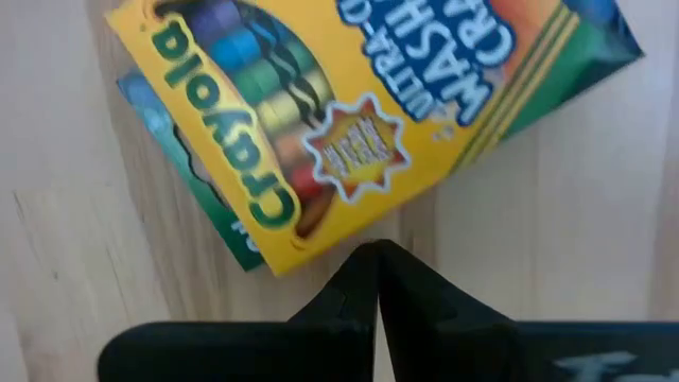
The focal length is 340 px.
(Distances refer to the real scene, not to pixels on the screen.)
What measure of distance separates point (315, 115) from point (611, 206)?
10.2 cm

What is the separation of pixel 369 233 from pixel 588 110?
0.259 feet

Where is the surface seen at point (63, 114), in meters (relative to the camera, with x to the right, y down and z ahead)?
(-0.091, -0.026, 0.111)

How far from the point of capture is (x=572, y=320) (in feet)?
0.376

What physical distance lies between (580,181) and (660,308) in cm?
5.2

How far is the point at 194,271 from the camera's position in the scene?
0.116m

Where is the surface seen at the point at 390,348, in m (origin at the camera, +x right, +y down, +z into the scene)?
(0.012, 0.039, 0.086)

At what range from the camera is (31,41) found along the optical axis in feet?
0.355

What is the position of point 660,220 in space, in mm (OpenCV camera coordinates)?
(104, 8, 112)

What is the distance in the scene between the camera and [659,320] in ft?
0.375

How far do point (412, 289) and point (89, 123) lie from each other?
0.371 feet

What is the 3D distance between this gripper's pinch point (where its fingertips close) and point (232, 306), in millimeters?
52

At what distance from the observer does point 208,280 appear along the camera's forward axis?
0.116 metres

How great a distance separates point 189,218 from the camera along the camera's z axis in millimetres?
113

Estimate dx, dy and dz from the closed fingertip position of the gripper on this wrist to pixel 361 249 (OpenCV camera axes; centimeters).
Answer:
(-0.5, -0.3, -1.2)

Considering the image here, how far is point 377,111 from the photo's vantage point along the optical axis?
8.1 centimetres

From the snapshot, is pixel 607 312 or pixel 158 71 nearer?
pixel 158 71

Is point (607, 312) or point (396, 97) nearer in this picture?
point (396, 97)

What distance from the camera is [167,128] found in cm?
8.1

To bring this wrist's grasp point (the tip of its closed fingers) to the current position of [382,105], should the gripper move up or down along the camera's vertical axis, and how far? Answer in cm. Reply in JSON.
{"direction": "up", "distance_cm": 4.0}

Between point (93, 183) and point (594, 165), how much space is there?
16.4 cm

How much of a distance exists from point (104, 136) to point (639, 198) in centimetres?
17.6

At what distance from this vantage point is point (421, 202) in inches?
4.30

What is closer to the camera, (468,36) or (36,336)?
(468,36)

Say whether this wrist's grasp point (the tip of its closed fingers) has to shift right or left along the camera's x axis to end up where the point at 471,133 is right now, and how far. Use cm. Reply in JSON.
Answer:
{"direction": "right", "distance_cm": 2.0}
